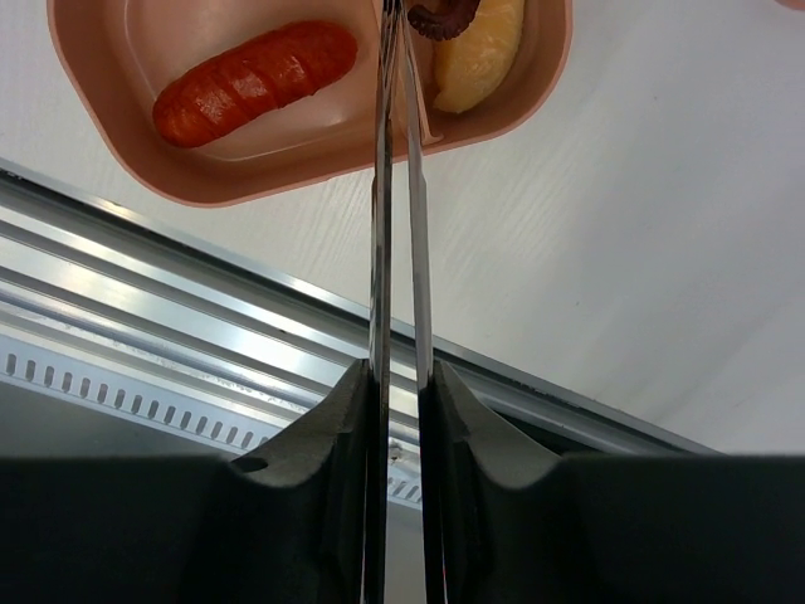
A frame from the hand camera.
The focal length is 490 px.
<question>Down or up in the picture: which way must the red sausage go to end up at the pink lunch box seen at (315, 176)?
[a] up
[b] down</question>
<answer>b</answer>
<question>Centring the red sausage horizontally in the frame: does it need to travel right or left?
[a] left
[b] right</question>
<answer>b</answer>
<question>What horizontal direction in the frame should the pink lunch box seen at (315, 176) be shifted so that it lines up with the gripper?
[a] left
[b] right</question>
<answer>b</answer>
